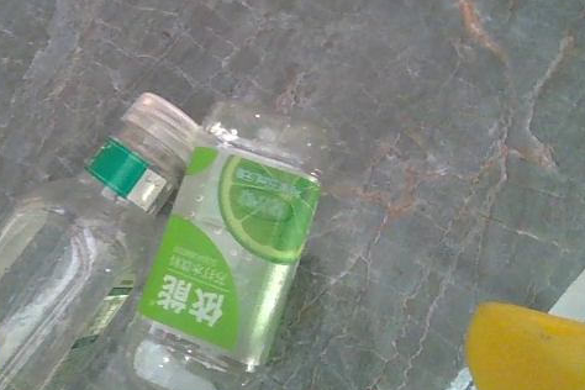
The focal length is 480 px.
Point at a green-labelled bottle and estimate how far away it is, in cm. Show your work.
Position in the image: (235, 277)
Endpoints: (153, 257), (284, 303)
Apparent size = √((284 − 153)² + (303 − 257)²) = 139 px
Real size ≈ 5.6 cm
Depth = focal length × real size / apparent size = 480 × 5.6 / 139 = 19.3 cm
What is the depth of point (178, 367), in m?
0.180
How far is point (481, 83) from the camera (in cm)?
25.0
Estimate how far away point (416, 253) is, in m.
0.232
